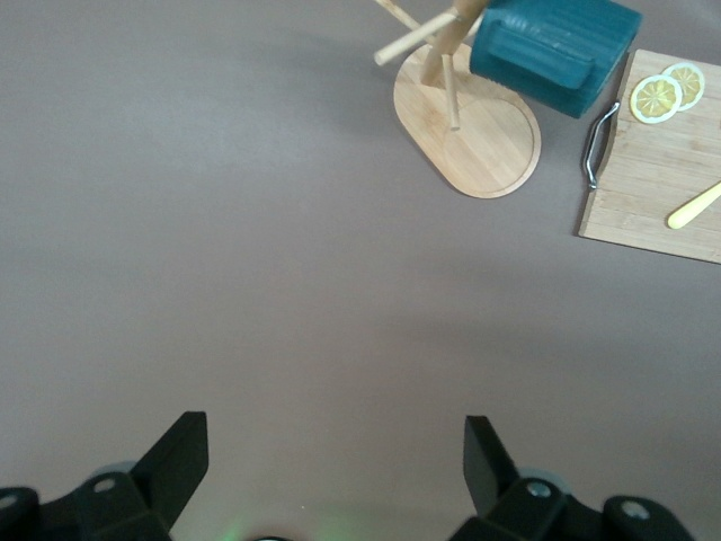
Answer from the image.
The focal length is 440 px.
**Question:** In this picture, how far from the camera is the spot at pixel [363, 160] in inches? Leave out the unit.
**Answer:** 22.5

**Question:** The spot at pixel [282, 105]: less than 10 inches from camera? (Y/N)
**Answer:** N

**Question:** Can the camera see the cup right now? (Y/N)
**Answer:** Y

